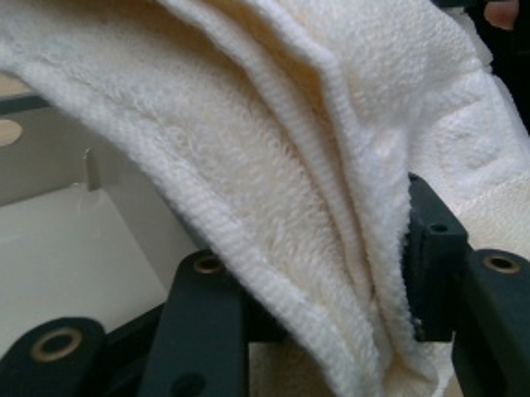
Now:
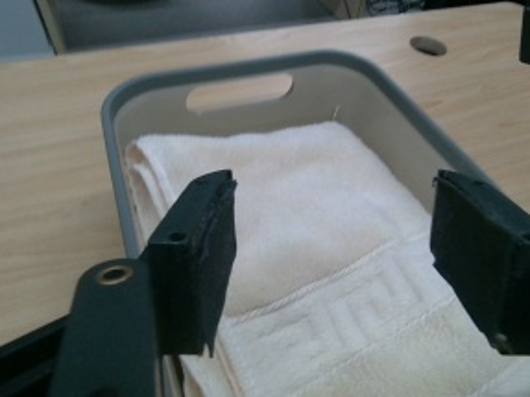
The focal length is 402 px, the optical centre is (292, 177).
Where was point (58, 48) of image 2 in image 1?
out of view
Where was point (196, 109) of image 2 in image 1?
out of view
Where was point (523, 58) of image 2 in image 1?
moved
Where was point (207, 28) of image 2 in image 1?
hidden
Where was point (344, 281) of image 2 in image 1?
hidden
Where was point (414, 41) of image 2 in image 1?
hidden
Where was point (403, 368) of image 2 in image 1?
out of view
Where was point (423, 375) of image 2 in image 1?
out of view
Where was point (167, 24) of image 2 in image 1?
out of view
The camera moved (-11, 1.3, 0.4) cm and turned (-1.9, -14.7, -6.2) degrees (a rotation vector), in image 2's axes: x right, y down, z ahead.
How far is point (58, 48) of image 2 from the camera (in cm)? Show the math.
In image 1: out of view, so can't triangulate
Depth: about 127.9 cm
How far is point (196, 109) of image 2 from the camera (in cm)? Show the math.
In image 1: out of view, so can't triangulate
Depth: about 29.6 cm
